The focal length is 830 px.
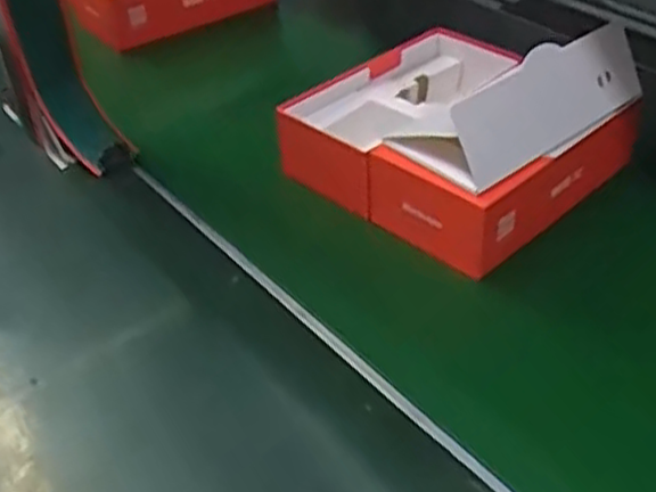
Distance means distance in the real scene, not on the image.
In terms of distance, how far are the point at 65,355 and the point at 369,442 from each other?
18.5 centimetres

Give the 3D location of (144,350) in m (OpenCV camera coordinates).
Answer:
(-0.103, 0.058, 0.469)

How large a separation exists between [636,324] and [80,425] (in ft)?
2.692

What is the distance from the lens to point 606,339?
41.59 inches

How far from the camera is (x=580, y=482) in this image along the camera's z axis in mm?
1008

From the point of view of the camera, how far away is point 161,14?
0.810m

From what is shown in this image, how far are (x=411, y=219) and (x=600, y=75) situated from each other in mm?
157

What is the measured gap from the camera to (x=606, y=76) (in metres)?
0.543

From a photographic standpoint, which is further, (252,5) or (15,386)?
(252,5)

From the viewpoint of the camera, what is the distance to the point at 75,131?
0.661m

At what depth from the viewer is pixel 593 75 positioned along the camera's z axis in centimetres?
53.6

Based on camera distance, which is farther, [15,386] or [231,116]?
[231,116]

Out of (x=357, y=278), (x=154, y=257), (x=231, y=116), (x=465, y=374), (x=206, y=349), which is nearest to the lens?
(x=206, y=349)

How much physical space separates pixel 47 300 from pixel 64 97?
188 millimetres

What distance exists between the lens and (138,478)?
0.405 metres

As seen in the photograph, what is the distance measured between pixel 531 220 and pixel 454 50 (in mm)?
212

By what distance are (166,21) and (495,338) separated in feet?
1.720

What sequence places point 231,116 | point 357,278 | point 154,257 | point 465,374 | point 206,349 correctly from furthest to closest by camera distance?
1. point 465,374
2. point 357,278
3. point 231,116
4. point 154,257
5. point 206,349

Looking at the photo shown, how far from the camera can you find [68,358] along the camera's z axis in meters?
0.474

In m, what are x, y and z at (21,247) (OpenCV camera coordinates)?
(-0.211, 0.001, 0.579)

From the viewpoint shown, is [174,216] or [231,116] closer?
[174,216]

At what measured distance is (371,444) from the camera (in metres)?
0.409

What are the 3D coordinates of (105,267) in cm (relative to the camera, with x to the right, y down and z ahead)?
(-14.5, 1.4, 54.8)
